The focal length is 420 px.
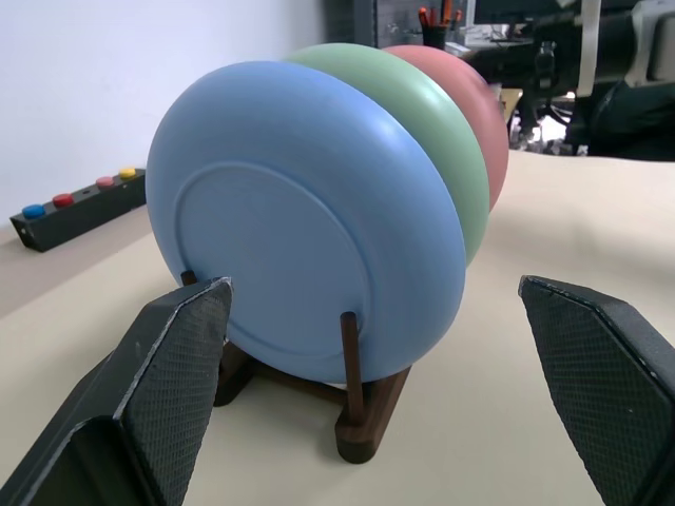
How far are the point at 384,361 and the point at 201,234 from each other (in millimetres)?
117

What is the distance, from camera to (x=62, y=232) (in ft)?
1.66

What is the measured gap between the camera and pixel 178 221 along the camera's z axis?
227mm

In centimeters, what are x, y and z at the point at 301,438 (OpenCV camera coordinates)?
(-2.1, 10.6, 24.3)

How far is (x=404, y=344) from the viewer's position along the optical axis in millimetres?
207

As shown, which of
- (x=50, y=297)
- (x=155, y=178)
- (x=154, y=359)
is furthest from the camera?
(x=50, y=297)

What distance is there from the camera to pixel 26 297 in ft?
1.30

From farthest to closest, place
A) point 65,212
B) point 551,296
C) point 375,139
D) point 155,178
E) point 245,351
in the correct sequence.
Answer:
1. point 65,212
2. point 245,351
3. point 155,178
4. point 375,139
5. point 551,296

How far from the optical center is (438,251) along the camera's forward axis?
18.1 centimetres

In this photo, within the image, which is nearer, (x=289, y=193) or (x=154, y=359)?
(x=154, y=359)

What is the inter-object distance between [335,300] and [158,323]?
13.5 centimetres

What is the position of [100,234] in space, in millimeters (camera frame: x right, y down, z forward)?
(-294, -27, 517)

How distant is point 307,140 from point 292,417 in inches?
6.69

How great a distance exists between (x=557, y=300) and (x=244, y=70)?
156mm

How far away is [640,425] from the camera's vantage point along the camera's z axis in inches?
2.45

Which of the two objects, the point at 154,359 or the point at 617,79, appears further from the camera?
the point at 617,79

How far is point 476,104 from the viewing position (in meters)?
0.28

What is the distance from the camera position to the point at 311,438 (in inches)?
9.54

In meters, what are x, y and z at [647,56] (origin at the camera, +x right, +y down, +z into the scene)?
(0.221, -0.143, 0.295)

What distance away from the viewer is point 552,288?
0.289 feet

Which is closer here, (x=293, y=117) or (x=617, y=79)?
(x=293, y=117)

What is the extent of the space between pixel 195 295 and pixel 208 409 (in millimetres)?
24

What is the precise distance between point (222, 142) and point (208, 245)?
65 mm
